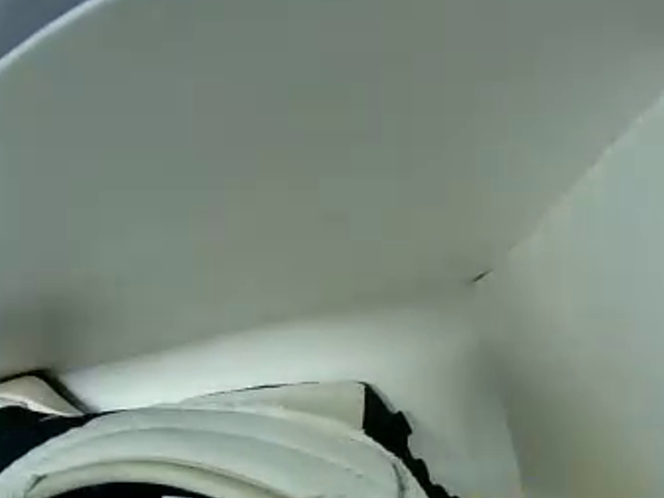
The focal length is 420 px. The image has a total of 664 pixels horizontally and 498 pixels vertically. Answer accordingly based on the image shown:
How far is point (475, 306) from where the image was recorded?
15.3cm

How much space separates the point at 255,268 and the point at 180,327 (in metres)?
0.05

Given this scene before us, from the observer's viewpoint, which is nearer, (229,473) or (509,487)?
(229,473)

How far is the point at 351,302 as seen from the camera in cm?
14.2

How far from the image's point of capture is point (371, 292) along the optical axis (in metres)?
0.13

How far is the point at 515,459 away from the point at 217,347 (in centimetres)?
12.6

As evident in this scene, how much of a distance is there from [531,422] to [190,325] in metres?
0.12

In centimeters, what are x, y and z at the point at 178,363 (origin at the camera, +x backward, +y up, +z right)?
(-16.3, -4.3, -6.6)

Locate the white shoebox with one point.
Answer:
(408, 156)

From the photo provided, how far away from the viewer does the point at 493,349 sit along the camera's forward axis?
14.4cm

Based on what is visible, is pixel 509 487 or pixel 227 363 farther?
pixel 227 363

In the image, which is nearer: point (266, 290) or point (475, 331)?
point (266, 290)

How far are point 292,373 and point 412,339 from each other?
0.05 m

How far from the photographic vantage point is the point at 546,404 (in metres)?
0.10

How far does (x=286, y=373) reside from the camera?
156mm

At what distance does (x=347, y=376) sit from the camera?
0.15m

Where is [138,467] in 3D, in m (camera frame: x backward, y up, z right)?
(-0.072, -0.041, -0.043)

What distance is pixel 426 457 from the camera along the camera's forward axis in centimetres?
13.8
